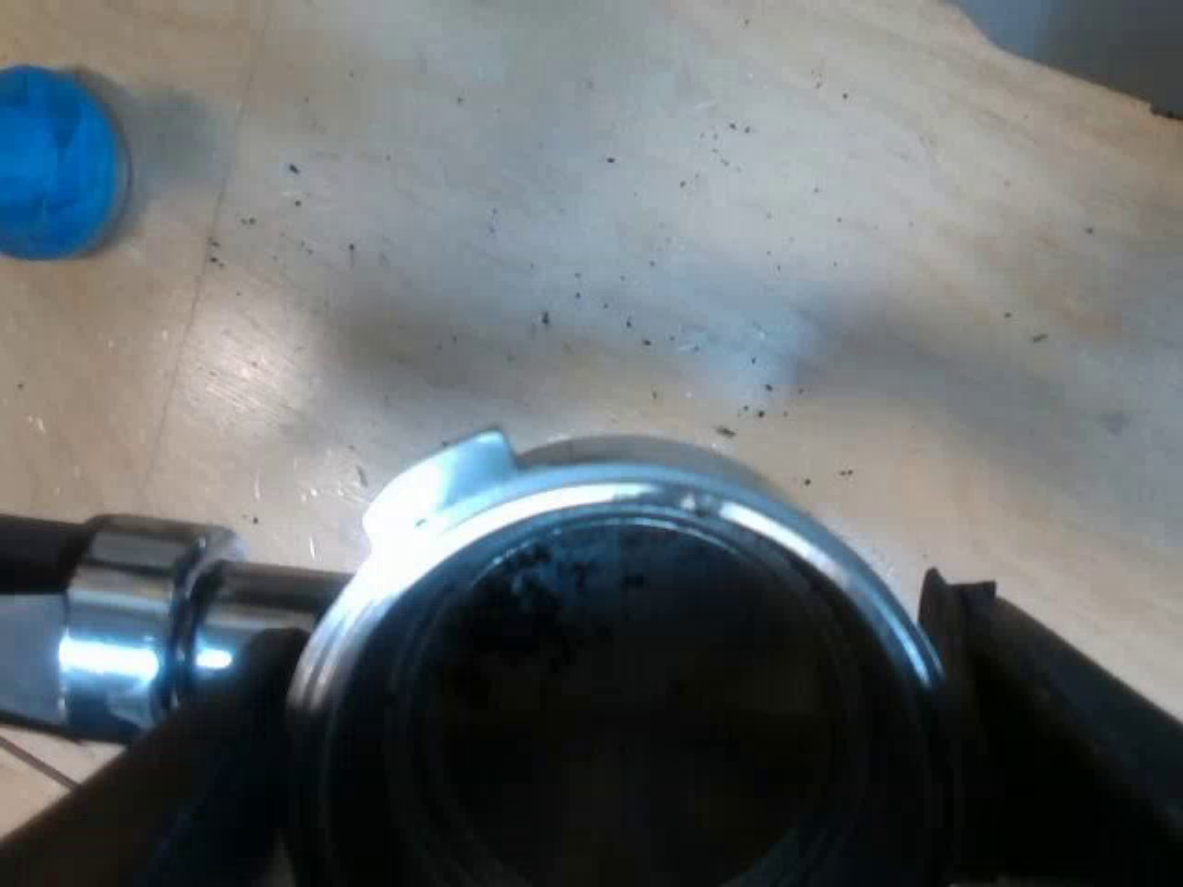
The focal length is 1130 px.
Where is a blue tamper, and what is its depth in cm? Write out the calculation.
Position in the image: (56, 163)
Edges: (64, 71), (64, 257)
Span in the image = 257 - 71 = 186 px
Actual span ≈ 4.8 cm
Depth = focal length × actual span / span in the image = 1130 × 4.8 / 186 = 29.2 cm
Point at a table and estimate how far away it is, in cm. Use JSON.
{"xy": [647, 222], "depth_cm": 26.7}
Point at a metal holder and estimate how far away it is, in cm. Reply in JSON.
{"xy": [629, 682], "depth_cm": 12.0}
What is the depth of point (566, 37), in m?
0.27
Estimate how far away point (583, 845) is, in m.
0.12
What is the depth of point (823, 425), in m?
0.26
